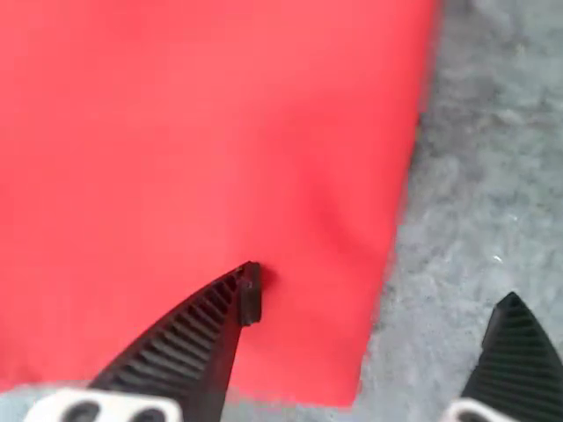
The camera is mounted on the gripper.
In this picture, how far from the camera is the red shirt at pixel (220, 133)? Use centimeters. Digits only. 12.4
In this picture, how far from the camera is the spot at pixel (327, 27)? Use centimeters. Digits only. 11.7
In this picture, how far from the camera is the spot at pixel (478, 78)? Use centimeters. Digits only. 12.2
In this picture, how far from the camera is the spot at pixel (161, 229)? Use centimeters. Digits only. 14.1
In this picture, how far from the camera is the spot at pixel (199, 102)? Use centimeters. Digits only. 12.2
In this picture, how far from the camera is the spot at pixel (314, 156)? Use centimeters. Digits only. 12.6
